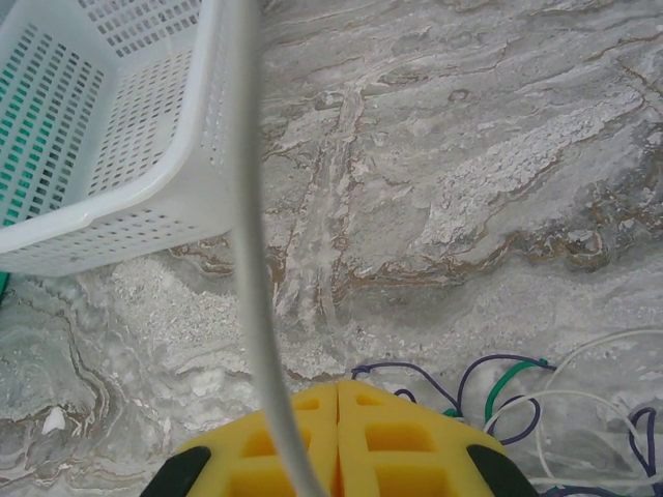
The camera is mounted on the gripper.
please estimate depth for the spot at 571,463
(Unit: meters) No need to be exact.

0.17

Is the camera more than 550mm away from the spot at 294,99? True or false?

False.

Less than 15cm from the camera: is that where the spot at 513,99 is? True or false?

False.

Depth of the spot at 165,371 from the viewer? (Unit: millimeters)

275

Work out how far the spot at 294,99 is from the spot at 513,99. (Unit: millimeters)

177

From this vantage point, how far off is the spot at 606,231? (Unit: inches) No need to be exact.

8

